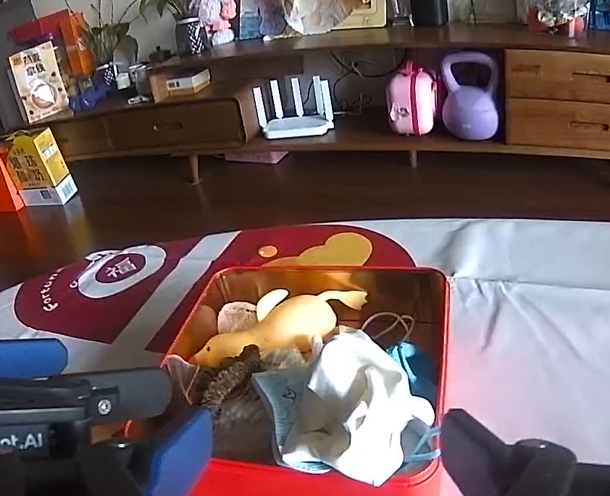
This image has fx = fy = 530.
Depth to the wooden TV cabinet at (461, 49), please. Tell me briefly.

Close to 146.0 cm.

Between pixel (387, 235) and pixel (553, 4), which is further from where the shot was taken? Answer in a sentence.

Pixel (553, 4) is farther.

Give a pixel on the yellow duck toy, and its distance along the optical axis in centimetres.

(282, 323), 37.9 cm

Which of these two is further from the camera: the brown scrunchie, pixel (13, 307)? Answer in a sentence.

I'd go with pixel (13, 307).

